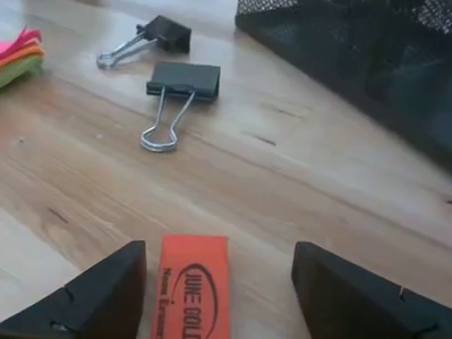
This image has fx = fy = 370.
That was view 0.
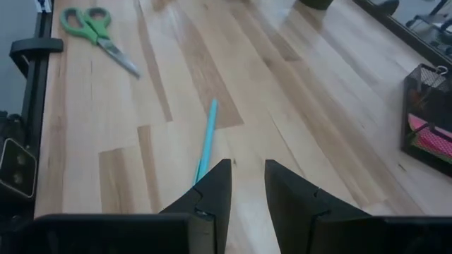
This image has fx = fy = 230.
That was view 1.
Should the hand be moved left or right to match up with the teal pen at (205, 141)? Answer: left
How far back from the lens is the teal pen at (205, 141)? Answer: 27.7 centimeters
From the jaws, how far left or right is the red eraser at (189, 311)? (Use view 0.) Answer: 1.0 centimeters to the left
